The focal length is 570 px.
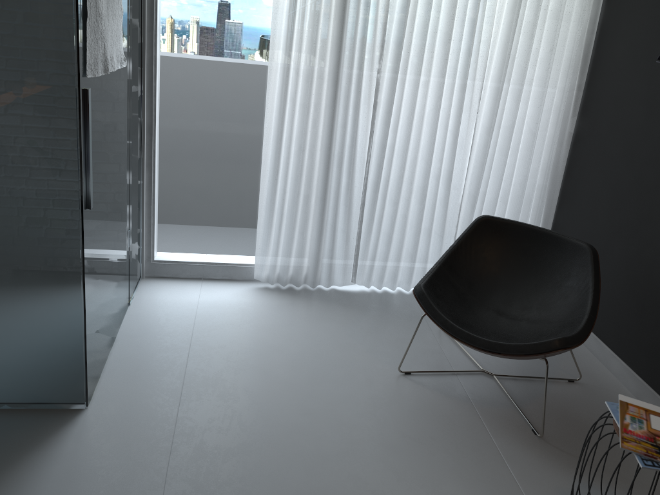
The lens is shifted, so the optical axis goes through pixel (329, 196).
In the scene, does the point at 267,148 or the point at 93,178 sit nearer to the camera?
the point at 93,178

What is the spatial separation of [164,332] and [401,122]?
1.73 meters

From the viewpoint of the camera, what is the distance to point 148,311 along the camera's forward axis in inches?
120

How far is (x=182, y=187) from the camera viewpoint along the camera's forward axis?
11.0ft

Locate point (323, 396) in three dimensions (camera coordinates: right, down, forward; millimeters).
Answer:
(-27, 882, 2520)

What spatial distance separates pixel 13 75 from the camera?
1.88 m

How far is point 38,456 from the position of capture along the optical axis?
203cm

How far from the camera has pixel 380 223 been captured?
135 inches

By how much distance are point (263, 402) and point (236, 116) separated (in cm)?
159

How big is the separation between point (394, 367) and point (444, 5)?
1944 mm

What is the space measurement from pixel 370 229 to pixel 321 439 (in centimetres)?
141

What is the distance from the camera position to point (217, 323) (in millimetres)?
3004

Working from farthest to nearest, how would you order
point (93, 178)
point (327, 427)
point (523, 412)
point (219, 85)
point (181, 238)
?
1. point (181, 238)
2. point (219, 85)
3. point (523, 412)
4. point (327, 427)
5. point (93, 178)

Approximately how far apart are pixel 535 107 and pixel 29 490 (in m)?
3.03

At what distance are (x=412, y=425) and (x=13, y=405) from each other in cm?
161

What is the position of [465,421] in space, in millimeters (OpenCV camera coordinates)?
(584, 970, 2452)

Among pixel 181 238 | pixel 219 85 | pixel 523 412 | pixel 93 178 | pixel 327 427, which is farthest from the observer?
pixel 181 238

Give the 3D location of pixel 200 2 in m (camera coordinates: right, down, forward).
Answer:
(-0.69, -1.04, 3.05)

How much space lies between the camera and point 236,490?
6.49 ft

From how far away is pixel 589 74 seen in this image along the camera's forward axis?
330 centimetres

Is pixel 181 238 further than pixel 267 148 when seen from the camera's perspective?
Yes

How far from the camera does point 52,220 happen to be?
204cm

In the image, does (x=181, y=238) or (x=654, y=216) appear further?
(x=181, y=238)
